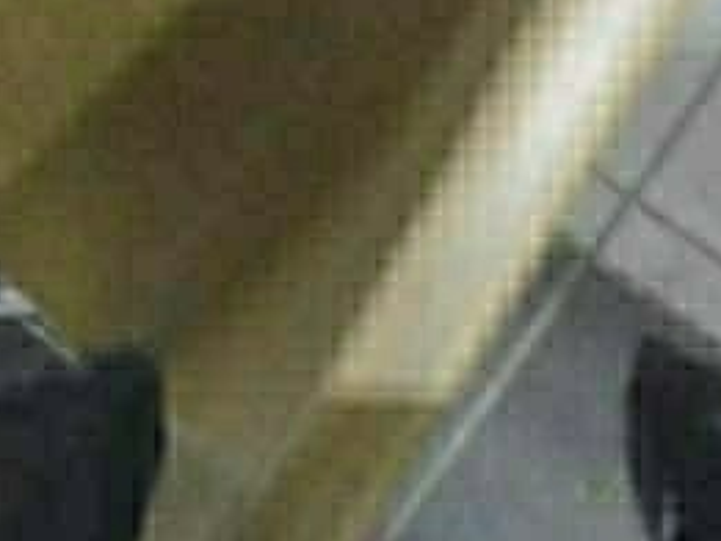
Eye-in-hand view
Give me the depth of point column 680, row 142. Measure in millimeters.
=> about 883 mm
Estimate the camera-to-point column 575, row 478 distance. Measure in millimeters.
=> about 964 mm
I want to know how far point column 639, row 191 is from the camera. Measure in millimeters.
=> about 900 mm
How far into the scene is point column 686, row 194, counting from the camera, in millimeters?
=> about 890 mm
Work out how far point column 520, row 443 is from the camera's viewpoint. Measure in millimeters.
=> about 970 mm
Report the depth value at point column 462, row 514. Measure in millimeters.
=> about 1001 mm
